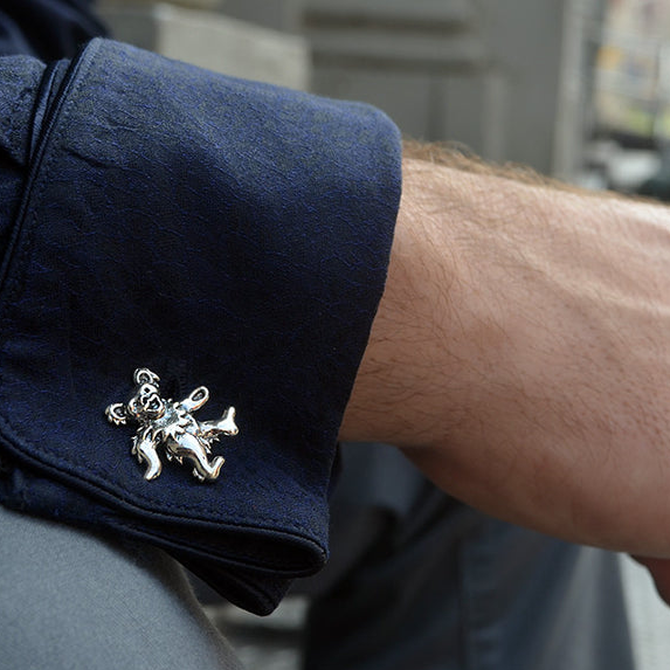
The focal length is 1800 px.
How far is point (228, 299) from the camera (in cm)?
32.8
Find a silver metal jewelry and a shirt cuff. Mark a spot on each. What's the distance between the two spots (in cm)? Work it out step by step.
Silver metal jewelry: pixel (172, 428), depth ≈ 31.9 cm
Shirt cuff: pixel (193, 303), depth ≈ 32.6 cm
Difference across the image ≈ 2.3 cm
Depth difference = 32.6 − 31.9 = 0.7 cm
Straight-line distance = √(difference across the image² + depth difference²) = √(2.3² + 0.7²) = 2.4 cm
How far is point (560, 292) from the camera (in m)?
0.39
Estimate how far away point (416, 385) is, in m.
0.36
